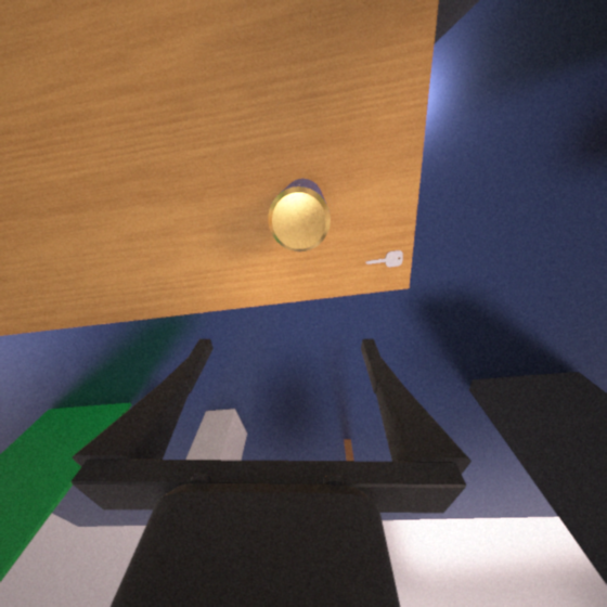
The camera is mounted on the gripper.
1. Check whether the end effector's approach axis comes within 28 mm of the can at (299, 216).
no
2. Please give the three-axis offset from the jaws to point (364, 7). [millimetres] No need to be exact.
right 64 mm, up 207 mm and forward 240 mm
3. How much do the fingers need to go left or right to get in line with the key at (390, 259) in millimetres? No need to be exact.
right 137 mm
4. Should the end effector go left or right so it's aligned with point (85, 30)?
left
